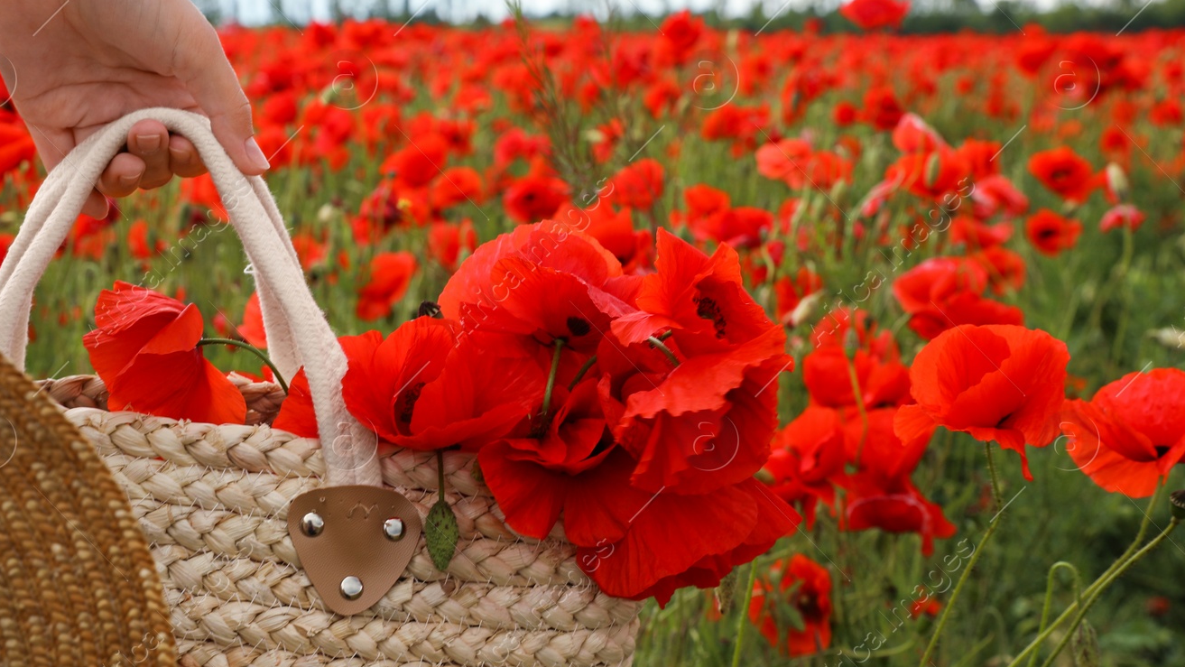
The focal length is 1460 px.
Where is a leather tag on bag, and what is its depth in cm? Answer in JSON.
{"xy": [354, 541], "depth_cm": 67.0}
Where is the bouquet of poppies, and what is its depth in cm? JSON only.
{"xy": [541, 394], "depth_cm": 68.8}
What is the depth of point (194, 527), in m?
0.682
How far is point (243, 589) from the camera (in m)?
0.678
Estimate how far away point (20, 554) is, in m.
0.593
